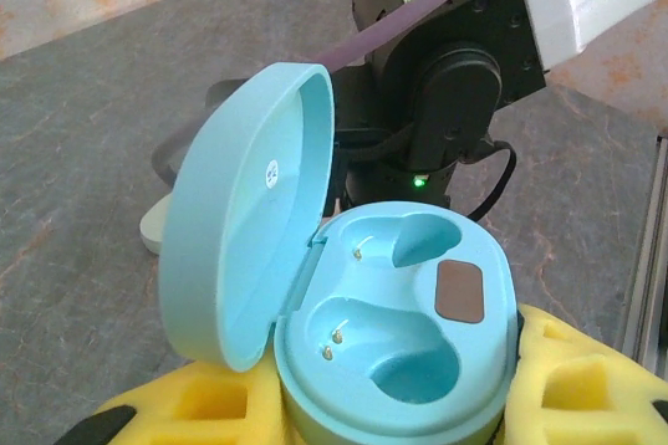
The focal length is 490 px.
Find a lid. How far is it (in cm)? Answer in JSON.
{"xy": [240, 148], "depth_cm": 5.9}
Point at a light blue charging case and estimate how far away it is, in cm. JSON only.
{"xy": [389, 380], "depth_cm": 7.9}
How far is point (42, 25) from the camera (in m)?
0.59
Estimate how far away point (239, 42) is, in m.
0.66
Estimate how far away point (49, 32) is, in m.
0.60
